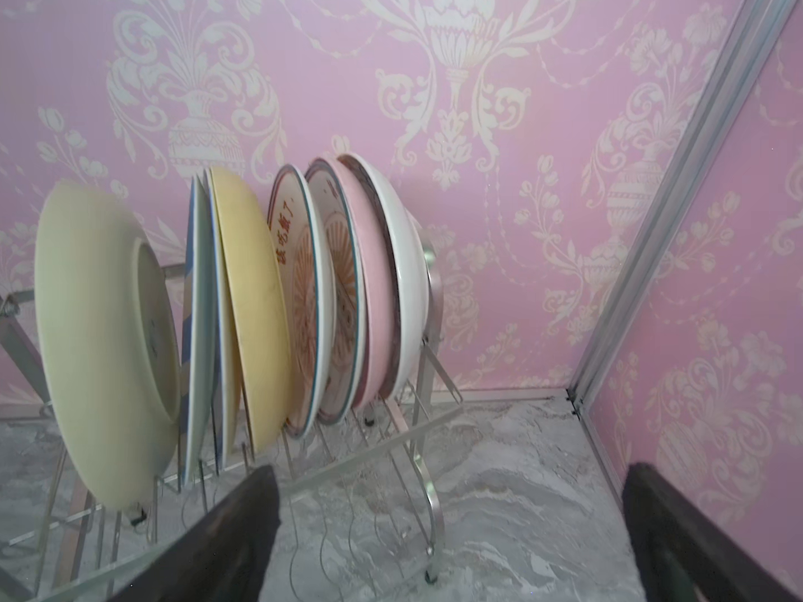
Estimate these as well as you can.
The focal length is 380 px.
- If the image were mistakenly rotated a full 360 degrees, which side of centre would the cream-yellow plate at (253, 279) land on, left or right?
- Left.
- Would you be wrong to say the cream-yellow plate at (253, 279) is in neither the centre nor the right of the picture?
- No.
